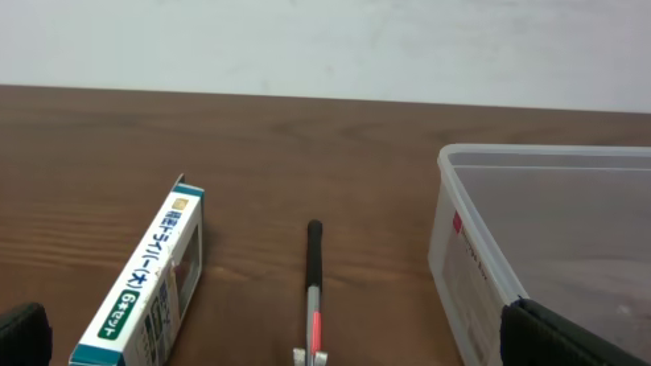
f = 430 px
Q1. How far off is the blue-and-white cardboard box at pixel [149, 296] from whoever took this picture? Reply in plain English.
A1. The z-distance from the camera to the blue-and-white cardboard box at pixel [149, 296] is 21 cm.

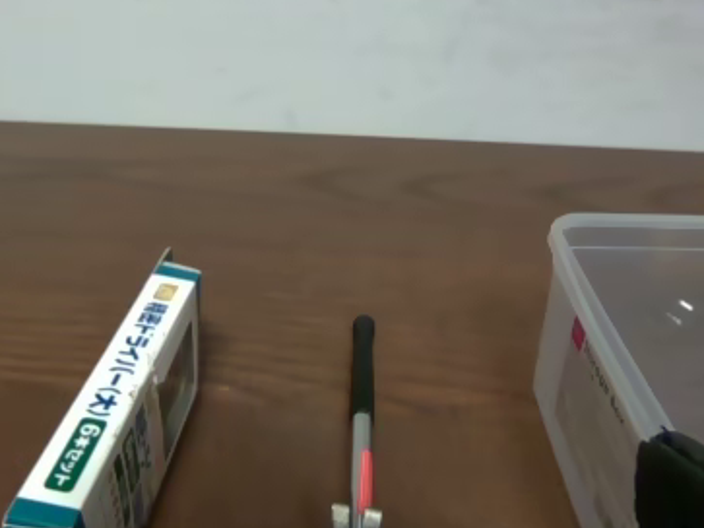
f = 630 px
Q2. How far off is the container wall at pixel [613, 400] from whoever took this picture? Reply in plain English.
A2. The z-distance from the camera to the container wall at pixel [613, 400] is 22 cm.

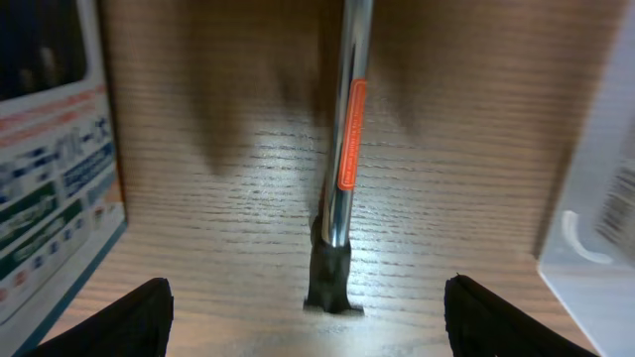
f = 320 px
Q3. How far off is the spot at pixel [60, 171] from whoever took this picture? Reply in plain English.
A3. The z-distance from the camera to the spot at pixel [60, 171] is 9 cm.

